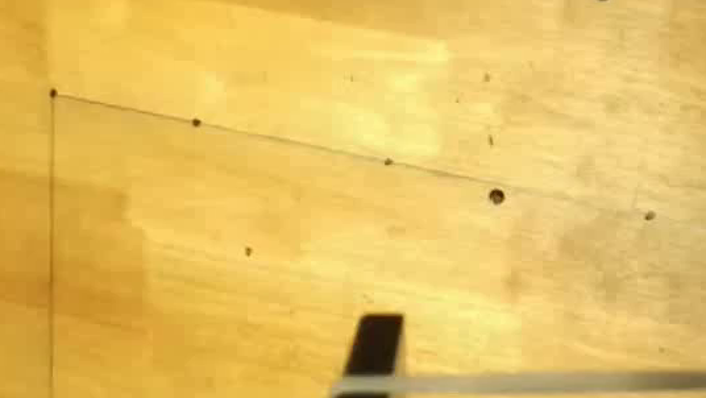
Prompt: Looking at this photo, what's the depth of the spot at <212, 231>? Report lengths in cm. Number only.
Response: 64.6

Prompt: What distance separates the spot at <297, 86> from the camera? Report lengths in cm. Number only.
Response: 60.1

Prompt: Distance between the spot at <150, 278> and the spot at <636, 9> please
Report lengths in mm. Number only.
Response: 364

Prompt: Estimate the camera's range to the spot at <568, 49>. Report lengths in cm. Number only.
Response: 53.3

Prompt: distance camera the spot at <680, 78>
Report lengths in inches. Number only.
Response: 20.2

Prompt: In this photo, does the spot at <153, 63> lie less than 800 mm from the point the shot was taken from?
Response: Yep.

